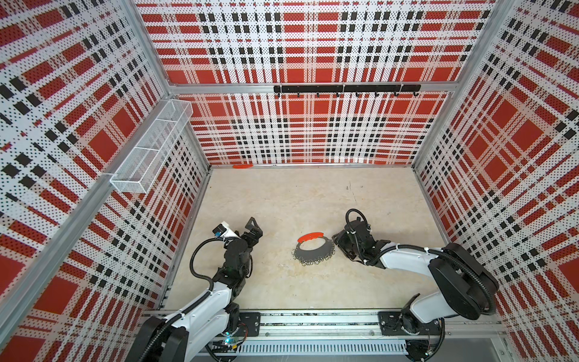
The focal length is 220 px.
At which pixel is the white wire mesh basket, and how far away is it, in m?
(150, 154), 0.759 m
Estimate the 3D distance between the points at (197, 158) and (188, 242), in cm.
46.1
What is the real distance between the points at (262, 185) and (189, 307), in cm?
72.2
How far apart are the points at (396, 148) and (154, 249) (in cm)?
123.2
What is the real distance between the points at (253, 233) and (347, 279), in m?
0.40
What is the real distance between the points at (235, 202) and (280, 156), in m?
0.38
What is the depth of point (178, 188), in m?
1.02
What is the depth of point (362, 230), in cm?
71.2
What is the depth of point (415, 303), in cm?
62.3
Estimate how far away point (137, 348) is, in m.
0.42
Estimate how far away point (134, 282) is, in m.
0.74
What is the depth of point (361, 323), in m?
0.76
